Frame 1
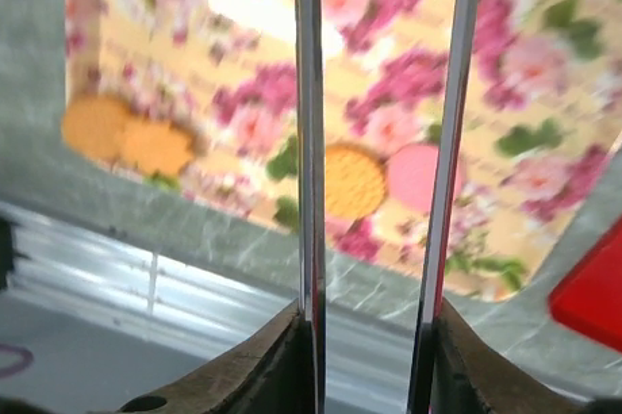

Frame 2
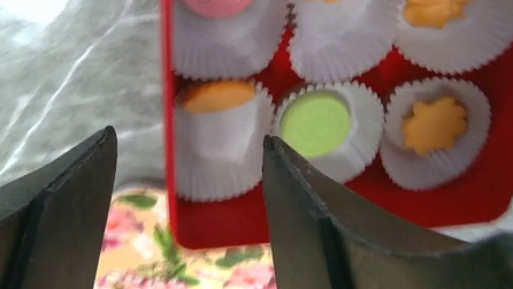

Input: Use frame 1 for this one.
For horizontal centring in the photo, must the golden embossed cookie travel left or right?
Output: right
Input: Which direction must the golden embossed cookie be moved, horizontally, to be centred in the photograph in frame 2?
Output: left
